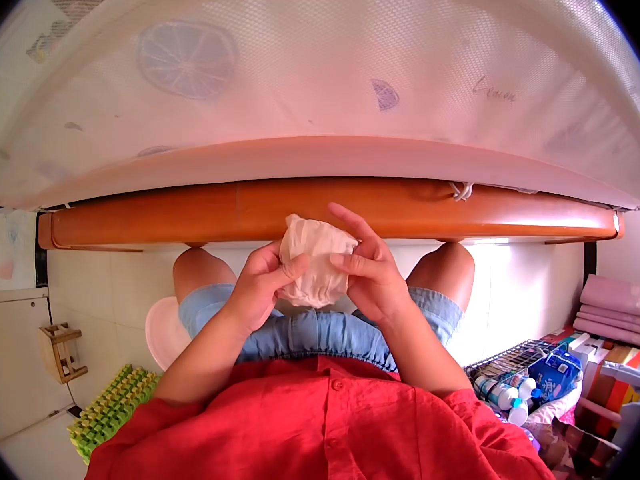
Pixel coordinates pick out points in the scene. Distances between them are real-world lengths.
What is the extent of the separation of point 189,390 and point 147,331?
0.688m

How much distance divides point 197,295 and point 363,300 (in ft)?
1.210

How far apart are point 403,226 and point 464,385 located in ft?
0.841

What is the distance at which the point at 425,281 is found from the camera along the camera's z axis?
0.491 meters

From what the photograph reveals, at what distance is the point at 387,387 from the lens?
0.214 metres

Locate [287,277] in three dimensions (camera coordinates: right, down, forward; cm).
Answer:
(-3.3, 3.8, 24.7)

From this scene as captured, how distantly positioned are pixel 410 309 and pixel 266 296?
15.7 centimetres

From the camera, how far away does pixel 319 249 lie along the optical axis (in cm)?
25.6

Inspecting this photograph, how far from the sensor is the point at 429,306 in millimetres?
449

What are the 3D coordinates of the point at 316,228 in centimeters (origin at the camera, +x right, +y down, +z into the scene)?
(-0.3, -1.3, 25.9)

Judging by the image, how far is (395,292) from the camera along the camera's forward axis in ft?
0.796

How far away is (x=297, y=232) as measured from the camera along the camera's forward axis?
0.262m

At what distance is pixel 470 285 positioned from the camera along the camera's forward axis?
0.482m

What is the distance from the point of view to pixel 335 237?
0.860 ft

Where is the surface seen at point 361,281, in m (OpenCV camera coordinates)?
(0.050, 0.050, 0.292)

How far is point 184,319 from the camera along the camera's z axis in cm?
46.0
